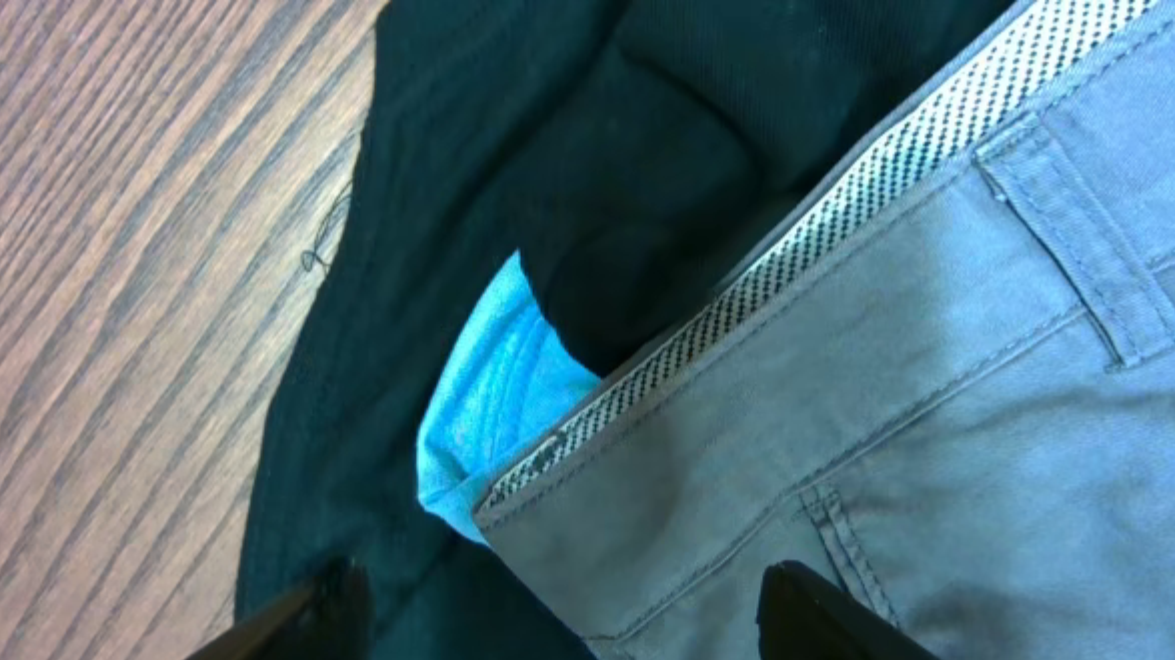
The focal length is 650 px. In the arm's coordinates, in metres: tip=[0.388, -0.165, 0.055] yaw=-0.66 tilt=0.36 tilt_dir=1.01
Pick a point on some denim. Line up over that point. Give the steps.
Denim: pixel (931, 437)
Spot straight below the gripper: (570, 514)
Error right in the picture ≈ 0.069 m
Error up in the picture ≈ 0.018 m
Picture right, in the arm's axes = (cos(yaw), sin(yaw)) = (cos(-0.66), sin(-0.66)) = (0.790, -0.613)
Picture up, in the arm's axes = (-sin(yaw), cos(yaw)) = (0.613, 0.790)
Move = error right × picture right + error up × picture up = 0.069 × (0.790, -0.613) + 0.018 × (0.613, 0.790) = (0.066, -0.028) m
Target = tip + move = (0.388, -0.165) + (0.066, -0.028) = (0.454, -0.193) m
Length of the move = √(0.066² + (-0.028)²) = 0.072 m
Lined up already (within 0.02 m)? 0.072 ≥ 0.02, so no
